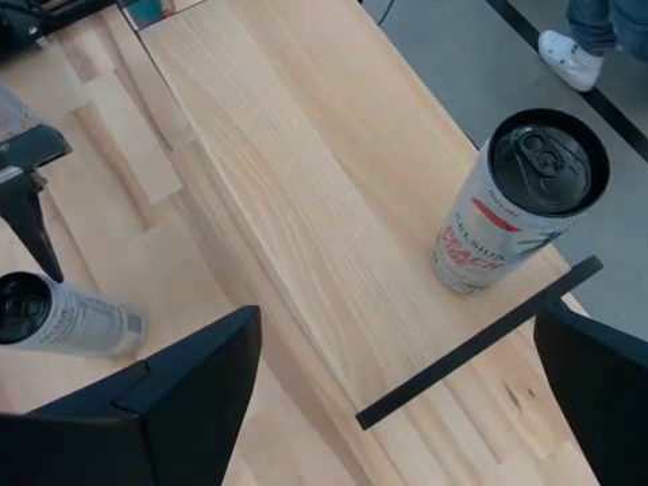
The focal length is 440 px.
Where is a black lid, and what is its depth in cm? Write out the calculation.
Position in the image: (12, 305)
Edge pixels: (14, 273), (14, 342)
Size in the image = 342 - 273 = 69 px
Actual size ≈ 5.1 cm
Distance = focal length * actual size / size in the image = 440 * 5.1 / 69 = 32.5 cm
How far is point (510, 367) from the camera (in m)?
0.46
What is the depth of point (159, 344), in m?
0.46
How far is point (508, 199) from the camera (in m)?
0.19
